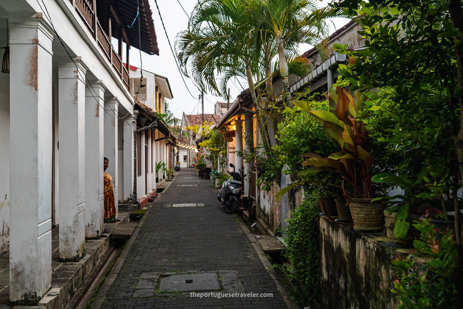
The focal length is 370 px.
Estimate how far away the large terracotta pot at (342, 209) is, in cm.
428.1
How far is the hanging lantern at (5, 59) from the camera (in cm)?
524.6
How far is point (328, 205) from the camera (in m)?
4.652
